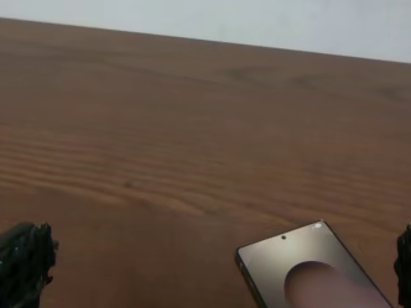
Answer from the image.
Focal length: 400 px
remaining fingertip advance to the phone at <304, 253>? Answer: 137 millimetres
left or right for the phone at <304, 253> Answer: Right
